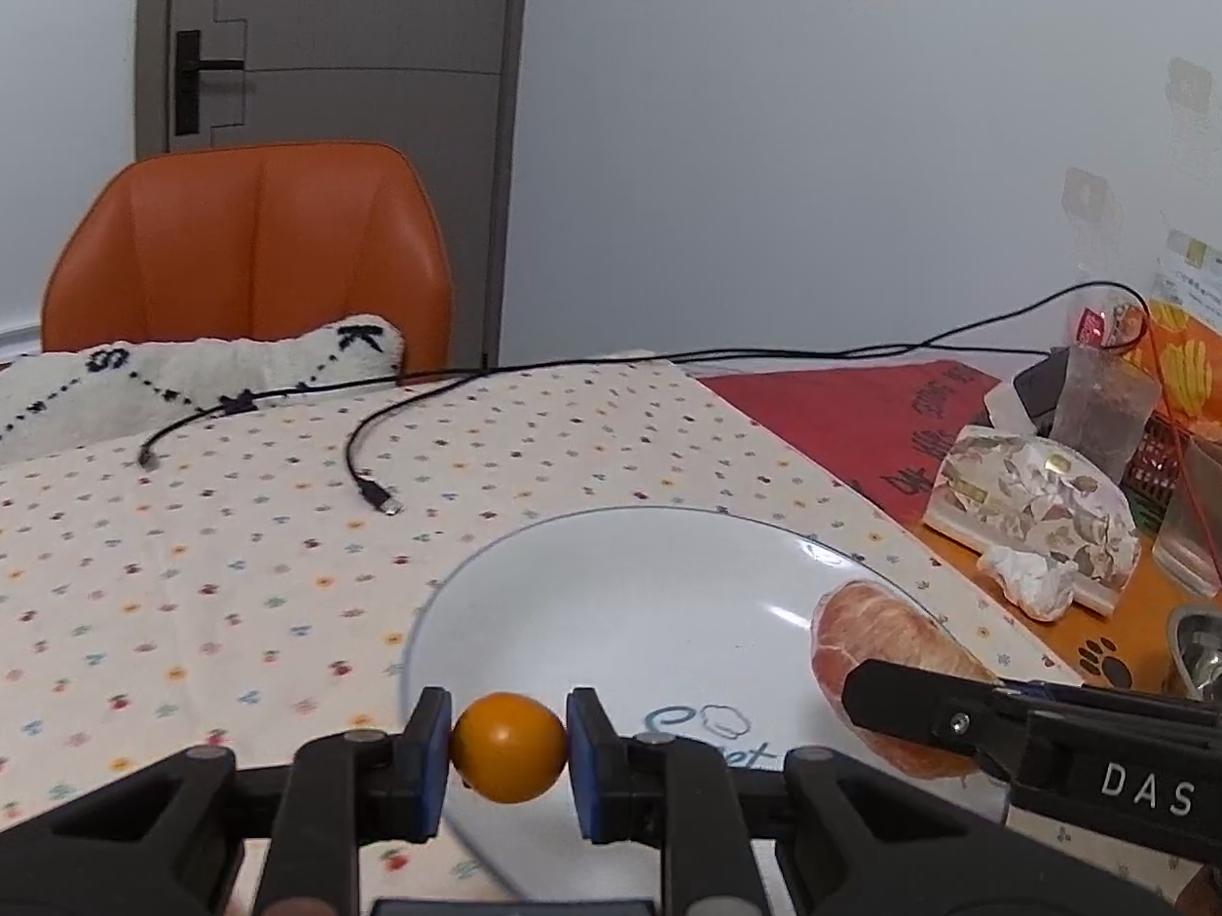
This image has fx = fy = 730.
The real width of the orange near (506, 746) is roughly 0.022 m.
The distance from the camera to the orange near (506, 746) is 0.134 m.
